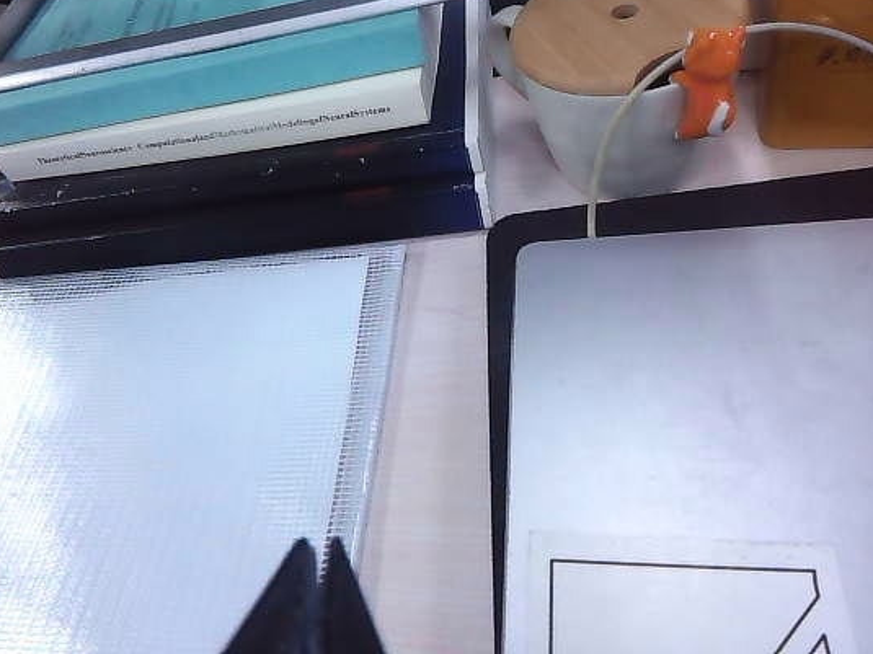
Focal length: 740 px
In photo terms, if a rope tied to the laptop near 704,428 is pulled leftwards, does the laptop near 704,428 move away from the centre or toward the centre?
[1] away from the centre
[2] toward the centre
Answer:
[2] toward the centre
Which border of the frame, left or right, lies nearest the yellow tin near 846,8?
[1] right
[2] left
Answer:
[1] right
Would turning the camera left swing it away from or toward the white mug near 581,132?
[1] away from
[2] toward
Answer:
[1] away from
